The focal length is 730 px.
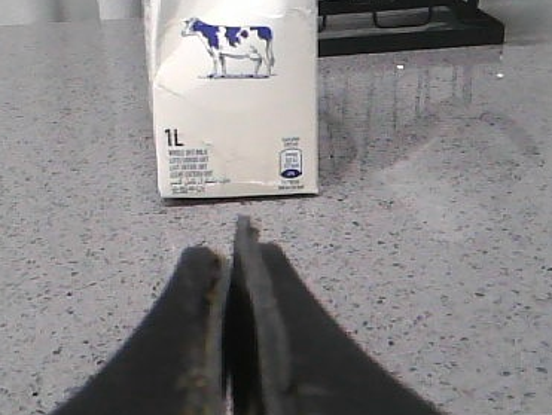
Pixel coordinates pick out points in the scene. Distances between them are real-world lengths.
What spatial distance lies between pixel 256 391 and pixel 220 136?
0.800 feet

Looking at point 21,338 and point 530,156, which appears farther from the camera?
point 530,156

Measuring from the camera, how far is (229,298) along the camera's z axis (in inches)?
3.94

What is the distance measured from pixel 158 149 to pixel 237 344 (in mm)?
229

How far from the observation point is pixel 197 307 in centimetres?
9.2

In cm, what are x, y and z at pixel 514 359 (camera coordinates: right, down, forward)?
(7.5, 4.7, 24.7)

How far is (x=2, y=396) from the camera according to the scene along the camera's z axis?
23.5 centimetres

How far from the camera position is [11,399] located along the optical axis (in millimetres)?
233

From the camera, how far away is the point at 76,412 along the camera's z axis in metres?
0.068

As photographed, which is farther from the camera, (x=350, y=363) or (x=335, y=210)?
(x=335, y=210)

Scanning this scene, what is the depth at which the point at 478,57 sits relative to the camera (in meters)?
0.535

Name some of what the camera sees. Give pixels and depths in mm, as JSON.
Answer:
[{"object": "milk carton", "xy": [231, 11], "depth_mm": 299}]

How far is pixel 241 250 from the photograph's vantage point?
4.48 inches

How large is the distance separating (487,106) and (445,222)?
0.151m

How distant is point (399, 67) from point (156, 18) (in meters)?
0.261

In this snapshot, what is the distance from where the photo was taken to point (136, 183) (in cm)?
36.6

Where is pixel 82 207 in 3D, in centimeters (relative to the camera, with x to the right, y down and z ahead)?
(-9.2, 0.0, 34.5)

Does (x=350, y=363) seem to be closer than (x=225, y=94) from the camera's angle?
Yes
